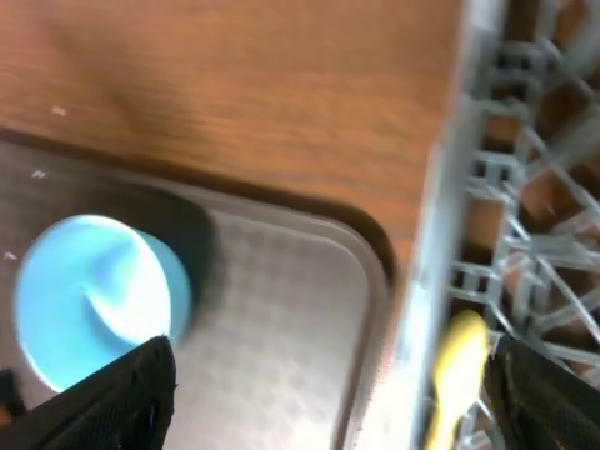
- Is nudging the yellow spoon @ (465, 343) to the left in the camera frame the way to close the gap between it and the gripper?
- Yes
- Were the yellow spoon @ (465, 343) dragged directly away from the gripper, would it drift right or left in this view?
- Right
